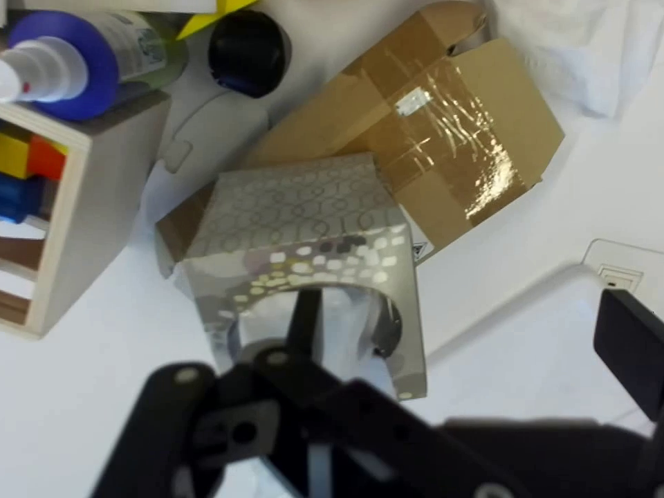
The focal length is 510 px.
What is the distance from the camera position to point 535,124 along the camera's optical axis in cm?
35.7

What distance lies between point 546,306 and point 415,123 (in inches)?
8.67

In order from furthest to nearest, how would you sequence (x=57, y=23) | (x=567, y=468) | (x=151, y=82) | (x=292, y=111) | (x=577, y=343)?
(x=577, y=343) > (x=292, y=111) > (x=151, y=82) > (x=57, y=23) > (x=567, y=468)

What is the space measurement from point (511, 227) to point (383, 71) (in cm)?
17.9

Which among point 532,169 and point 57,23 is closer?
point 57,23

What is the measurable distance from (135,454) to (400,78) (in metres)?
0.31

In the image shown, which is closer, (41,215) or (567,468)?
(567,468)

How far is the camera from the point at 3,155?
1.099ft

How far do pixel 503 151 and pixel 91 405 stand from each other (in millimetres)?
458

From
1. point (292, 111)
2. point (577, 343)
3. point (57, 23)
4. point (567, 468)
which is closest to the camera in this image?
point (567, 468)

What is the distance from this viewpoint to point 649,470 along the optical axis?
0.07m

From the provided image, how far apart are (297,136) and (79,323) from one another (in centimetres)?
28.0

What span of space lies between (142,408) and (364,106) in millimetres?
292

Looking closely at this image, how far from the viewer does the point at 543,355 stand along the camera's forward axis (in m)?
0.48

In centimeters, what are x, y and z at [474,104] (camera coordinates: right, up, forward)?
(9.9, 10.0, 34.7)

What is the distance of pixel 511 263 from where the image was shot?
1.465 ft

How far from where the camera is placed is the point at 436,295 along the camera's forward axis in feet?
1.51

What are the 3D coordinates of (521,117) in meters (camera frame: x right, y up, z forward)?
(0.135, 0.093, 0.354)

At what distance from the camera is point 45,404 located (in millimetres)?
522

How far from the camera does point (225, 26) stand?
34.2 centimetres

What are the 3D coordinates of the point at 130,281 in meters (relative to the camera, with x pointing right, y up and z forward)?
(-0.178, -0.029, 0.461)

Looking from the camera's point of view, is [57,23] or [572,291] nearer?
[57,23]

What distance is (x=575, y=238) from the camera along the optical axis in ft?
1.43
